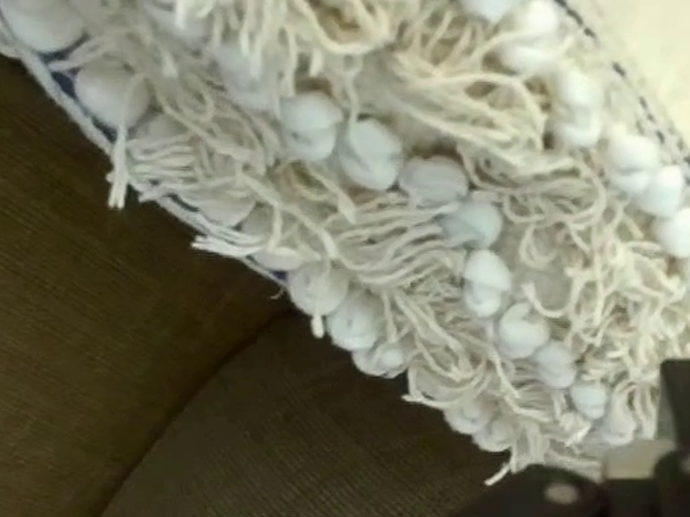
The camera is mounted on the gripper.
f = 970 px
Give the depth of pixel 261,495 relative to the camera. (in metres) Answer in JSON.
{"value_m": 0.605}

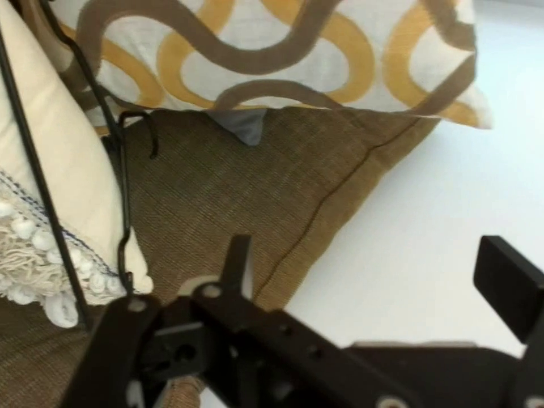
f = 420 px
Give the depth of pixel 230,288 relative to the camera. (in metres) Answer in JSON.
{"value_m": 0.117}

